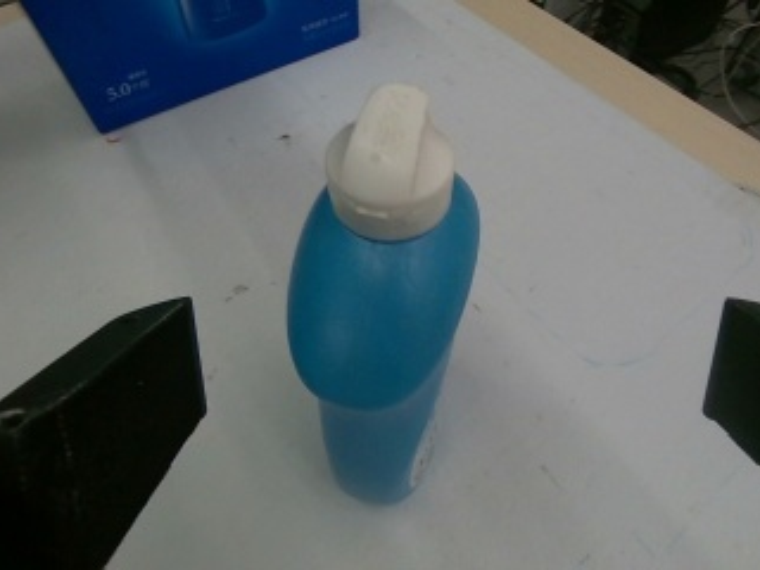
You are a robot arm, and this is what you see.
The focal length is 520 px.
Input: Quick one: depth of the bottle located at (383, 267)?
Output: 5.1 in
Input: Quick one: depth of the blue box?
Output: 15.0 in
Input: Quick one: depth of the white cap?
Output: 4.7 in
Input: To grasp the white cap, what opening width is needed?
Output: 1.2 in
